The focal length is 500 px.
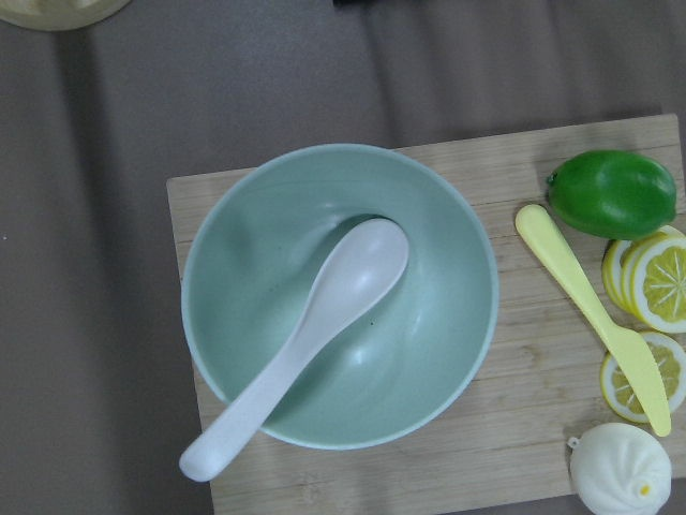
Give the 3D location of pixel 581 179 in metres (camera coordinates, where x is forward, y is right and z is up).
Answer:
(0.282, 0.135, 0.043)

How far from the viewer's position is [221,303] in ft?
0.74

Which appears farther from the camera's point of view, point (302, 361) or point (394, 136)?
point (394, 136)

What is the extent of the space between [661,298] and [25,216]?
16.08 inches

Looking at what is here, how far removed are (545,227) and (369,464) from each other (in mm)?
188

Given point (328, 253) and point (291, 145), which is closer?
point (328, 253)

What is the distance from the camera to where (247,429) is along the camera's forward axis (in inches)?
8.27

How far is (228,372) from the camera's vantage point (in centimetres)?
22.2

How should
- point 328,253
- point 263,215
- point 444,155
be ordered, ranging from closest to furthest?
point 263,215
point 328,253
point 444,155

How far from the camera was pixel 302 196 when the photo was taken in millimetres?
232

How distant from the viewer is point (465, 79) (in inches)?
12.86

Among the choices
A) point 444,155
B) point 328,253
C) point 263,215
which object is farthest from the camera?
point 444,155

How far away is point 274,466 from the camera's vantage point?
32.0 centimetres

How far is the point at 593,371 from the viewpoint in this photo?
323 millimetres

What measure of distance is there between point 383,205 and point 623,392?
0.21 meters

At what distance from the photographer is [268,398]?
8.53 inches

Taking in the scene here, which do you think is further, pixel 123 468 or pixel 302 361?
pixel 123 468

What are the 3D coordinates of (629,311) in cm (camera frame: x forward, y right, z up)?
(31.6, 18.2, -3.6)

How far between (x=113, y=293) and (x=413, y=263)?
0.660 feet

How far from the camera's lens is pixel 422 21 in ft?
1.07

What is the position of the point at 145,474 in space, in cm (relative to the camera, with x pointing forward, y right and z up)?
(33.0, -13.3, -14.6)

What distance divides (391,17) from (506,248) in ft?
0.55

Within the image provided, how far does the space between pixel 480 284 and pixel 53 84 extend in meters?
0.30
